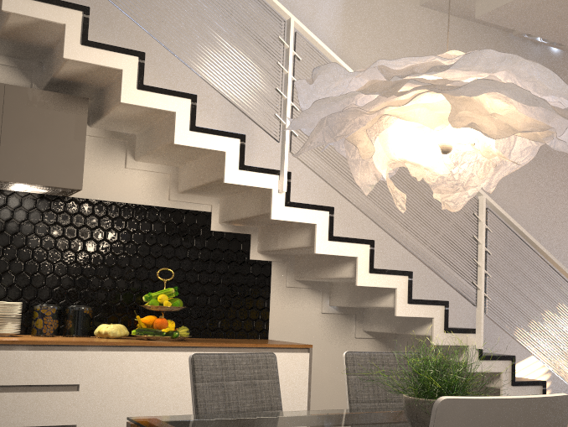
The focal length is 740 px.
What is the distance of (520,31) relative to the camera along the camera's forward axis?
6.04 metres

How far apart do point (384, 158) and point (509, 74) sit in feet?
1.64

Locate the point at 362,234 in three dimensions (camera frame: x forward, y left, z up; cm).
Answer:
(549, -58, -16)

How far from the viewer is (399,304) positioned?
4.49m

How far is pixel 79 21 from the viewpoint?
3.73 meters

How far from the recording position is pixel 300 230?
14.9ft

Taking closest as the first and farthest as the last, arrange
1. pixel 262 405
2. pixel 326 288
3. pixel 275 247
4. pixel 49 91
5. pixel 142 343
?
1. pixel 262 405
2. pixel 142 343
3. pixel 49 91
4. pixel 275 247
5. pixel 326 288

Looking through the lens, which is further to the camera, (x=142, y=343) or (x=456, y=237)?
(x=456, y=237)

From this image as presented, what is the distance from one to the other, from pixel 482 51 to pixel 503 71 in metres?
0.30

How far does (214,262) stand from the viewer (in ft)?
16.1

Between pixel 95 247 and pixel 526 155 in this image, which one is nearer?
pixel 526 155

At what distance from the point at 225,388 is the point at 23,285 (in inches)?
77.8

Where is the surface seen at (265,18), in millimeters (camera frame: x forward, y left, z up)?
(4172, 103, 1086)

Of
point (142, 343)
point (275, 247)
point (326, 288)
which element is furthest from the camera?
point (326, 288)

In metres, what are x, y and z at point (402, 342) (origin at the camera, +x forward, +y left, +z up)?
(5.42, -0.88, -0.95)

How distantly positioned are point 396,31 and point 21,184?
315cm

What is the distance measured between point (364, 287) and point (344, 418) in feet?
7.51

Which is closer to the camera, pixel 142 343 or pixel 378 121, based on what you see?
pixel 378 121

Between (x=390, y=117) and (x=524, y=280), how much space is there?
8.84 feet

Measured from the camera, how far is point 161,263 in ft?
15.5

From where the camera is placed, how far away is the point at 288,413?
8.87ft

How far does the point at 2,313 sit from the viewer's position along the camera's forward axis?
4.01 metres

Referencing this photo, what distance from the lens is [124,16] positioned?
478 centimetres
